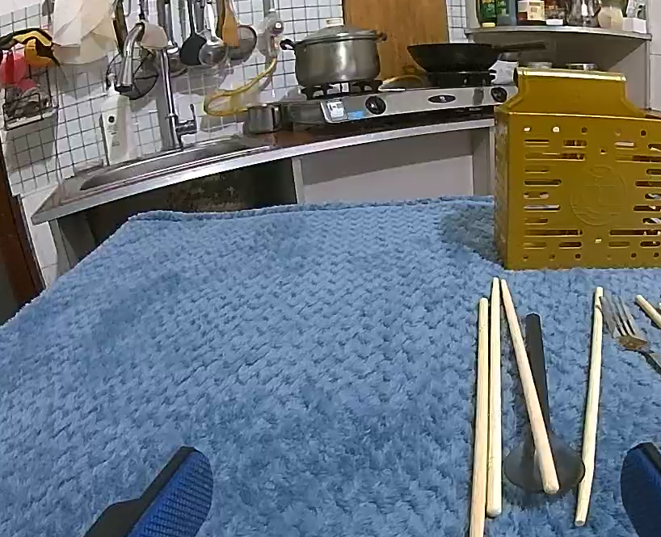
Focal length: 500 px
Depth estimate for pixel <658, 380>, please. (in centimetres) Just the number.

23.2

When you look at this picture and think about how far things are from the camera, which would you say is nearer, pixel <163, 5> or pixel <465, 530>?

pixel <465, 530>

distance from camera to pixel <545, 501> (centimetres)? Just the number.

17.7

